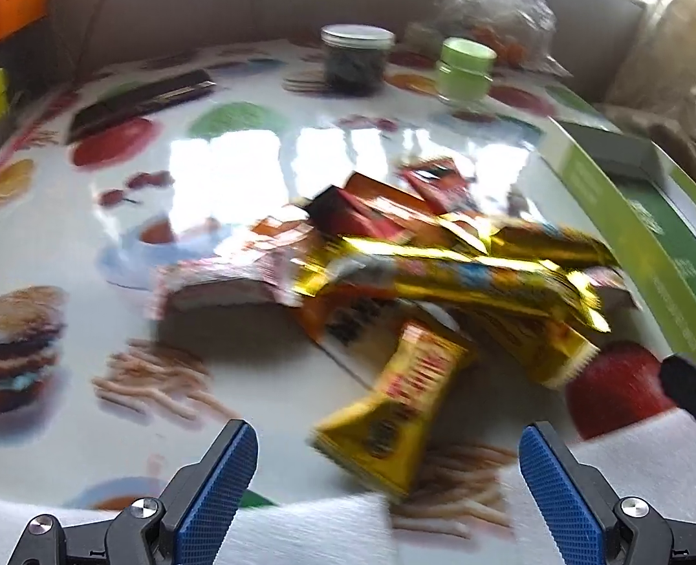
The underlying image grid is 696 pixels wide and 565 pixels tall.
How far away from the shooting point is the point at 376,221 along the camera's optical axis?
191 mm

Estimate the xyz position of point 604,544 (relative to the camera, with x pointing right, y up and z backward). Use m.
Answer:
(0.049, -0.050, -0.052)

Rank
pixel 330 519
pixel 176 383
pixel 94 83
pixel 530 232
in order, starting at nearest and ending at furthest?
pixel 330 519
pixel 176 383
pixel 530 232
pixel 94 83

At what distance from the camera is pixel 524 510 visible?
12.4cm

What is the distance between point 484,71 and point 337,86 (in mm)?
149

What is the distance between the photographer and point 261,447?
0.14m

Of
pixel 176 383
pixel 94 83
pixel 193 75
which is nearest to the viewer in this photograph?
pixel 176 383

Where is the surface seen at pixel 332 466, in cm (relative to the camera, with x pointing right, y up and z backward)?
(-0.7, -7.0, -14.0)

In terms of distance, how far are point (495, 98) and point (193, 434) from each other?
1.445 feet

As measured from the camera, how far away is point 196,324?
0.18 meters

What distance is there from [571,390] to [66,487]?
237mm

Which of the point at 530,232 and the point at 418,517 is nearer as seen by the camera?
the point at 418,517

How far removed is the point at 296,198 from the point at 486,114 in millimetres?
239

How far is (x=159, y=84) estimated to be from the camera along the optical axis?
0.37 metres

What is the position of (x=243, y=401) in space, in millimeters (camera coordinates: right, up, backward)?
(-44, -49, -156)

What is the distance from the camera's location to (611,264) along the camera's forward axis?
0.20m

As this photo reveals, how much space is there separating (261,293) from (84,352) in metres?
0.10

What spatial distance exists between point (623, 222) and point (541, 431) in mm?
198

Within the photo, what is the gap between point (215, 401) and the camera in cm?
15.5

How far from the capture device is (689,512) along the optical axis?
10.9 centimetres

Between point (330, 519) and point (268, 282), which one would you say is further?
point (268, 282)

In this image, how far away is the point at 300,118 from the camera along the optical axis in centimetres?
32.3

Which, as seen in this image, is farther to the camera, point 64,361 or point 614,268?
point 614,268
